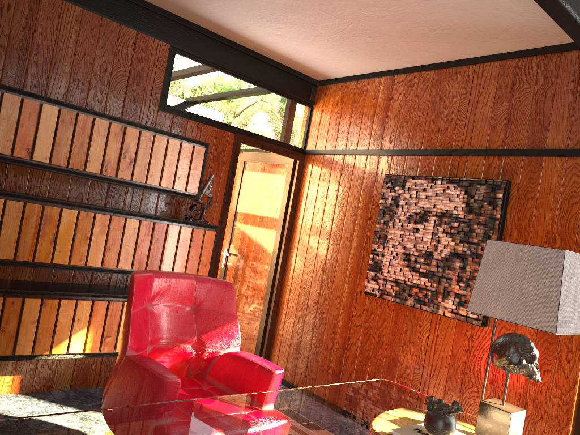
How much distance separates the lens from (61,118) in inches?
108

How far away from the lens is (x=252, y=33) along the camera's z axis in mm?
3525

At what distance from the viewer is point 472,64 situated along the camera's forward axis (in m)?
3.27

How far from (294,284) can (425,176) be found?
149 centimetres

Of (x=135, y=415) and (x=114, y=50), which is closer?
(x=135, y=415)

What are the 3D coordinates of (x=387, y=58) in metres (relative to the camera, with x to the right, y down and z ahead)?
(0.69, -1.12, 3.54)

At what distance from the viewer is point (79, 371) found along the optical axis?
3273mm

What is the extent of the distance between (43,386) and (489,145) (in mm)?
3153

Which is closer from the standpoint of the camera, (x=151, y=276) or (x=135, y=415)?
(x=135, y=415)

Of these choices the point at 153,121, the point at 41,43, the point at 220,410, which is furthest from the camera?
the point at 153,121

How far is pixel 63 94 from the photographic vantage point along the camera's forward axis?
305 cm

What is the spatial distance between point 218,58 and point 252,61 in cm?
31

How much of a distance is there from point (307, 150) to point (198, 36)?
1.31 m

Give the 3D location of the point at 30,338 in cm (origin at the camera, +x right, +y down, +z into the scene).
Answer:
(-143, 67, 276)

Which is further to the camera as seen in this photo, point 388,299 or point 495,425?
point 388,299

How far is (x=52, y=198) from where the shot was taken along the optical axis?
2.91 m

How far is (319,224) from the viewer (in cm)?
411

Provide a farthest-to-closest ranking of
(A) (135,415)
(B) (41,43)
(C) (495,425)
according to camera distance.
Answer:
(B) (41,43)
(C) (495,425)
(A) (135,415)

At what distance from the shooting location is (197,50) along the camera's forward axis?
359 cm

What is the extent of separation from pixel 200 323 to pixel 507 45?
239cm

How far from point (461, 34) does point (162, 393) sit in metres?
2.53

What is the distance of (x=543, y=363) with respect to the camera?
2.69 meters

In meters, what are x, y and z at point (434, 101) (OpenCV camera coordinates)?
(0.99, -0.80, 3.46)
